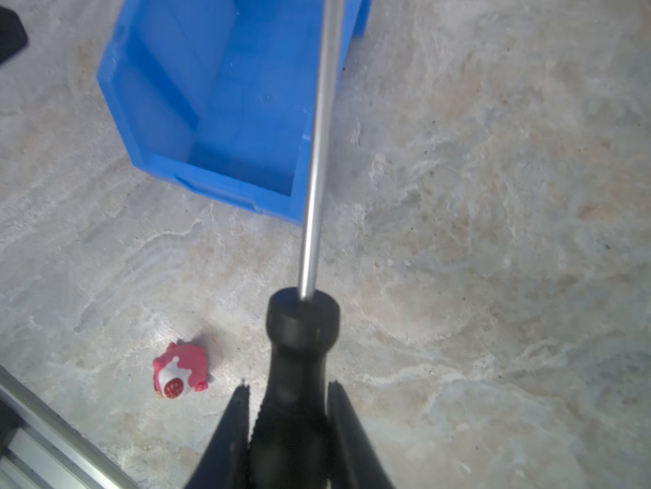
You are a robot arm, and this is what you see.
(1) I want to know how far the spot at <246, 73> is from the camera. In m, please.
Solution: ~0.283 m
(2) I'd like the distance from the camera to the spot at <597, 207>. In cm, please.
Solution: ~27.4 cm
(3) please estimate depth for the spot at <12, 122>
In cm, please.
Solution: ~27.5 cm
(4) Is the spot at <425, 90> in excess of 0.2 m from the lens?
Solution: yep
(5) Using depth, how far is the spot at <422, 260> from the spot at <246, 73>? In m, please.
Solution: ~0.252 m
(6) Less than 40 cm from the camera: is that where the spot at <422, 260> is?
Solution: yep
